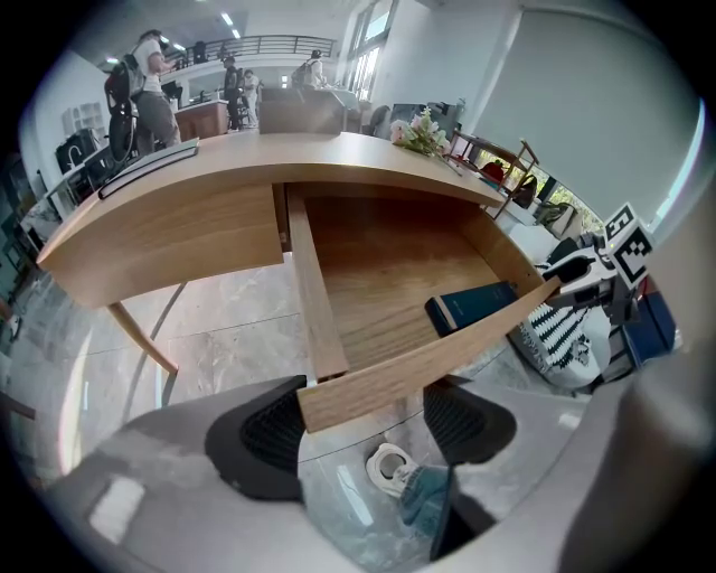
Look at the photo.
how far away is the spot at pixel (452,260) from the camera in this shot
23.7 cm
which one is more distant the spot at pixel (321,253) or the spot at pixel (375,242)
the spot at pixel (375,242)
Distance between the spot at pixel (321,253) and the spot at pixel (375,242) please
7.2 cm
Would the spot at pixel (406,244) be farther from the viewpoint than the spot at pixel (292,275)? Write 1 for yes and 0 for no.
0
